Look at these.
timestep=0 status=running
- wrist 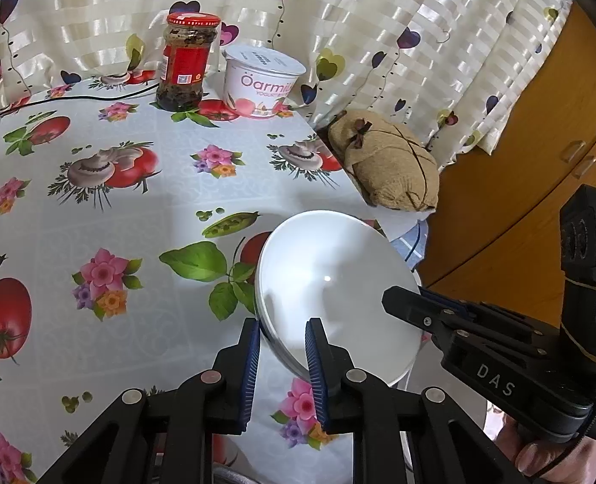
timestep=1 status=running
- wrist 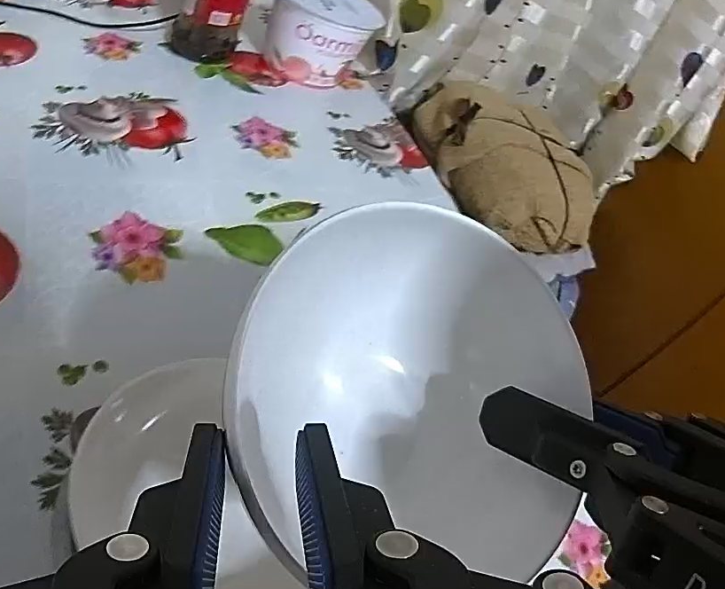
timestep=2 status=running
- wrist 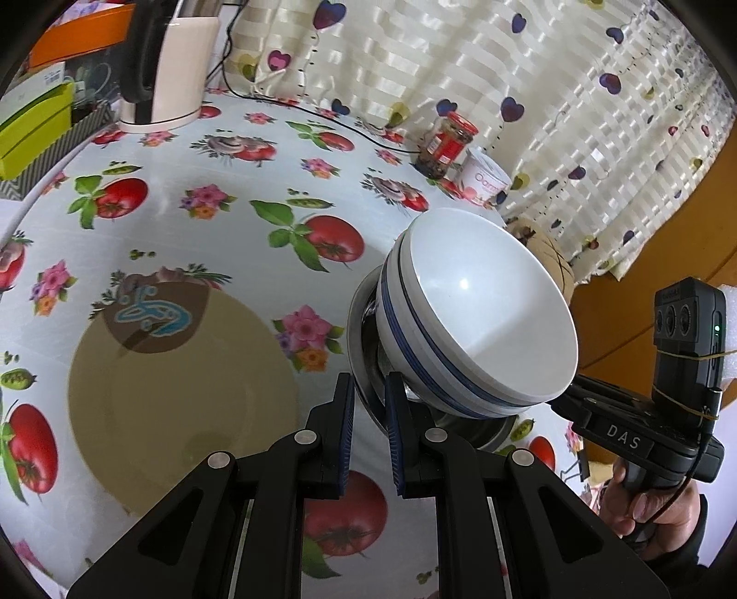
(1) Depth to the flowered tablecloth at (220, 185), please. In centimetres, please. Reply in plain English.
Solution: About 25.8 centimetres from the camera.
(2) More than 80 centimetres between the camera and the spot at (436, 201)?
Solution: No.
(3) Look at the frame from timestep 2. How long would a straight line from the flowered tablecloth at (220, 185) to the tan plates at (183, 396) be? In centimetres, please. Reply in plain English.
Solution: It comes to 22.7 centimetres.
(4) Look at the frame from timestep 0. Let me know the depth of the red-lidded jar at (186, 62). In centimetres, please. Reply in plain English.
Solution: The red-lidded jar at (186, 62) sits about 23.6 centimetres away.
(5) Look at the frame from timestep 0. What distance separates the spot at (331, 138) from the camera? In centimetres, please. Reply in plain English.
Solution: Maybe 57.9 centimetres.
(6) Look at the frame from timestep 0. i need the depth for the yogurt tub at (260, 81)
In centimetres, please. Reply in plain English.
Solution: Its depth is about 28.6 centimetres.
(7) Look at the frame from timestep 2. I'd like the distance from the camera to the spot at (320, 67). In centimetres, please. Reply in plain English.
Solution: Estimated at 38.2 centimetres.
